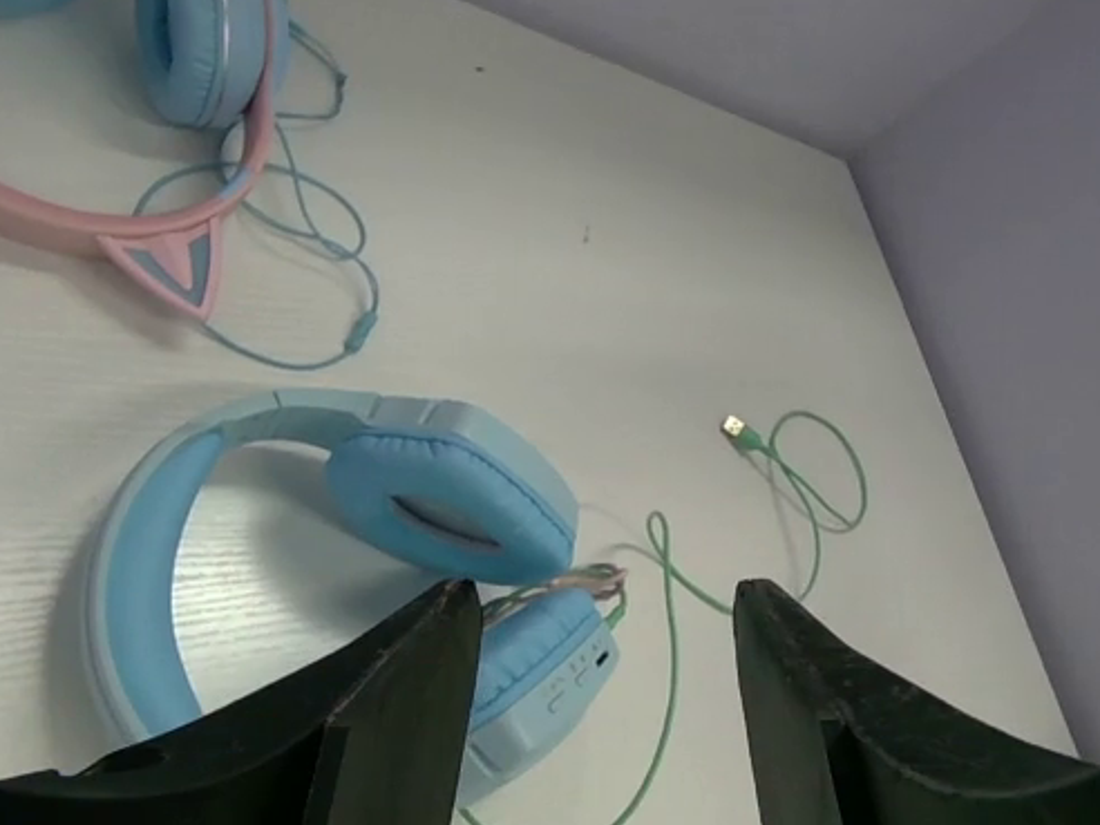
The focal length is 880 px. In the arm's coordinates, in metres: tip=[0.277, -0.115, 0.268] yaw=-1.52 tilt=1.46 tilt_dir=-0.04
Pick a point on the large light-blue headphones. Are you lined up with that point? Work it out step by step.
Large light-blue headphones: at (434, 484)
Where the gripper would land if lowered vertically: (177, 819)
Error right in the picture: about 0.050 m
Error up in the picture: about 0.128 m
Picture right, in the arm's axes = (cos(yaw), sin(yaw)) = (cos(-1.52), sin(-1.52)) = (0.051, -0.999)
Picture up, in the arm's axes = (-sin(yaw), cos(yaw)) = (0.999, 0.051)
Move = error right * picture right + error up * picture up = 0.050 * (0.051, -0.999) + 0.128 * (0.999, 0.051) = (0.130, -0.043) m
New position = tip + move = (0.277, -0.115) + (0.130, -0.043) = (0.407, -0.158) m
Length of the move = sqrt(0.130^2 + (-0.043)^2) = 0.137 m
Lined up (within 0.02 m)? 0.137 >= 0.02, so no
